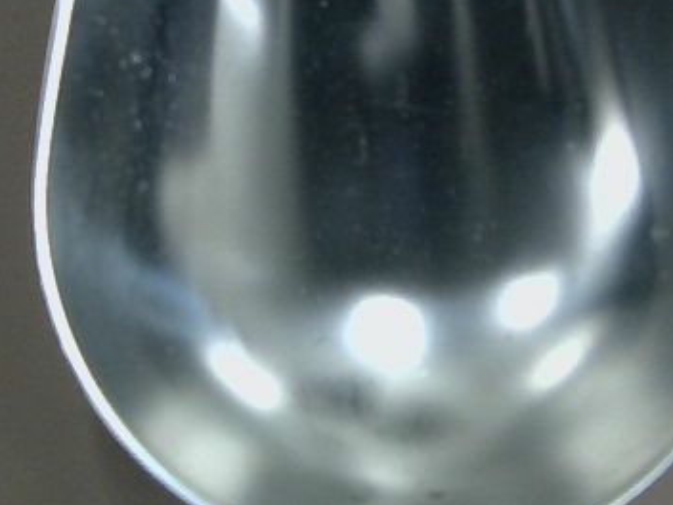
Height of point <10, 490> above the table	0.0 centimetres
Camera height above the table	16.1 centimetres
